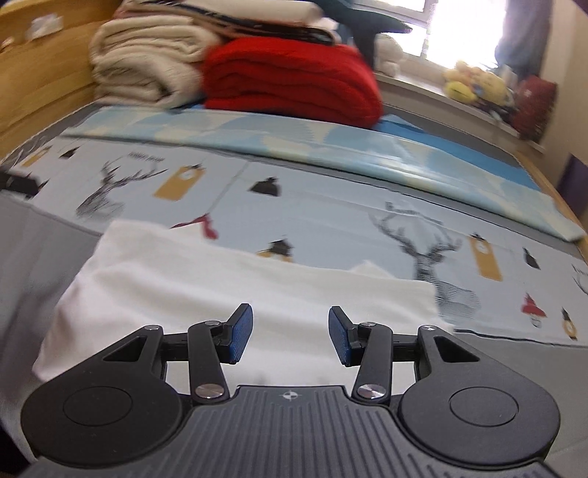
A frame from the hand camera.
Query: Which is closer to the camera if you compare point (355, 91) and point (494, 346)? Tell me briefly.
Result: Closer: point (494, 346)
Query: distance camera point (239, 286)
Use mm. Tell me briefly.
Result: Around 328 mm.
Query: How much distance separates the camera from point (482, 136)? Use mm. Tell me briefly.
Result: Estimated at 1034 mm.
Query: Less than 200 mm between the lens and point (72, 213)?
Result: nope
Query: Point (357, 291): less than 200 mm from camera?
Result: nope
